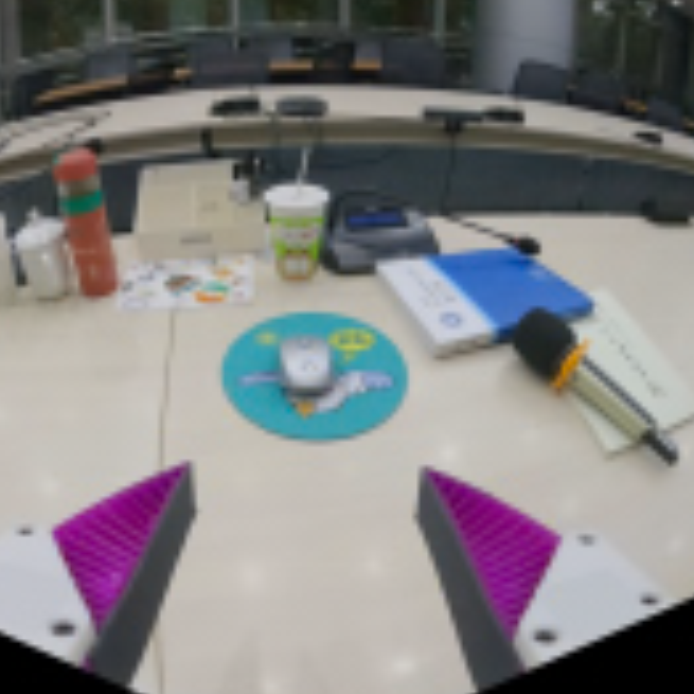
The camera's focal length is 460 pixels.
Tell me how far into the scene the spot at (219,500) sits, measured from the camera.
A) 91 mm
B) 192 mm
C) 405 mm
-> C)
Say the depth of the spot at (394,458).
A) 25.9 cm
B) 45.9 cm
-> B)
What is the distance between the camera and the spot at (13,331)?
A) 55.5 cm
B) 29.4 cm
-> A)
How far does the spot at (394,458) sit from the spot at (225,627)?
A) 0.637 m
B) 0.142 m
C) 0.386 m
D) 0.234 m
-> D)
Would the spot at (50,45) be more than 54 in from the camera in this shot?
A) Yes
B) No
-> A)
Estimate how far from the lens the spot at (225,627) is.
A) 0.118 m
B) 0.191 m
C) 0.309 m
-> C)
